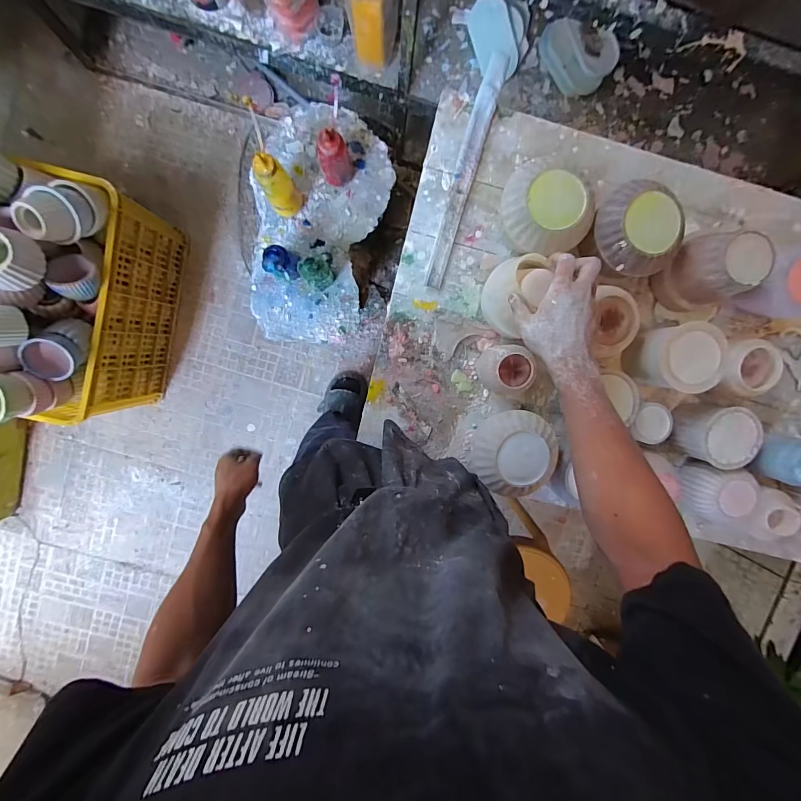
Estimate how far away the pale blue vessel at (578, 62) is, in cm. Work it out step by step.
Endpoints: (538, 53), (620, 53)
Actual span ≈ 19.8 cm
Span in the image = 620 - 538 = 82 px
Focal length ≈ 390 px
Distance = focal length · actual span / span in the image = 390 · 19.8 / 82 = 94.2 cm
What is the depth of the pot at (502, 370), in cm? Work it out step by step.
Endpoints: (475, 369), (536, 369)
Actual span ≈ 9.5 cm
Span in the image = 536 - 475 = 61 px
Distance = focal length · actual span / span in the image = 390 · 9.5 / 61 = 60.7 cm
